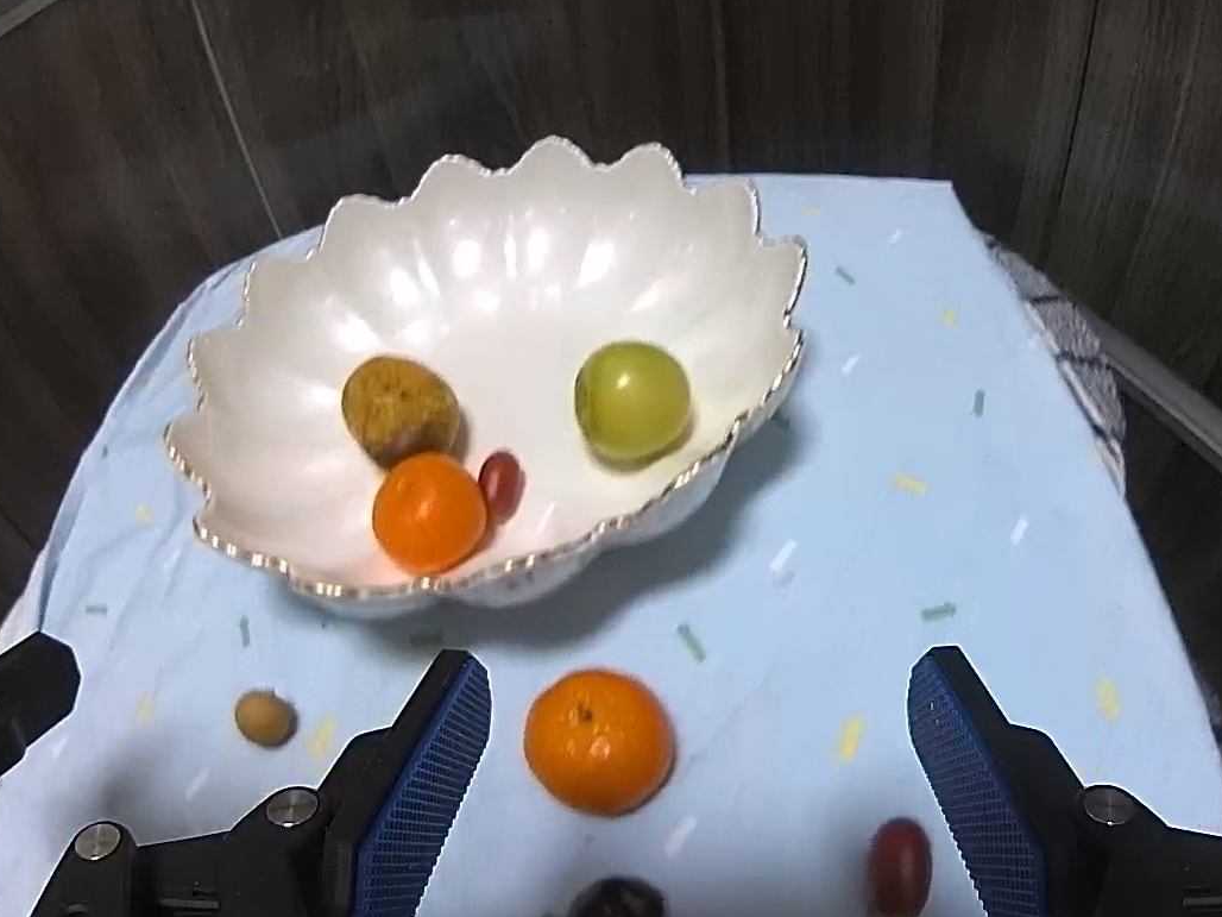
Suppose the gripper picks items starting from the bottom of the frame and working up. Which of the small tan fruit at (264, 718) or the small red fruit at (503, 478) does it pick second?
The small red fruit
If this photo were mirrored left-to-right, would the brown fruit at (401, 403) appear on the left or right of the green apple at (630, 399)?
Right
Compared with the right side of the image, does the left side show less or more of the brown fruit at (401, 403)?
More
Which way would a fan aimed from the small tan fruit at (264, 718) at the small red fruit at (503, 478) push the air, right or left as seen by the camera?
Right
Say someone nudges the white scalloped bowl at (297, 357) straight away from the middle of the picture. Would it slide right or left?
Left
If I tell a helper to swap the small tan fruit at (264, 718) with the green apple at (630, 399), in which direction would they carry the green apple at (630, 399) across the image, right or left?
Left
